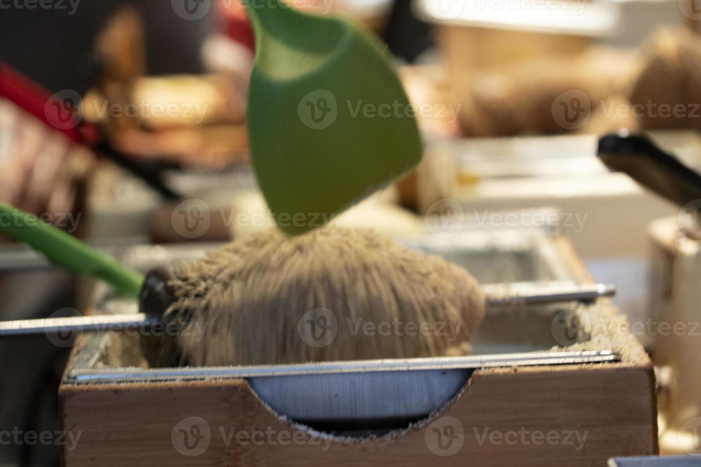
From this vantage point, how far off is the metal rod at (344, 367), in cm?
43.7

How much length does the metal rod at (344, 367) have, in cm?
23.0

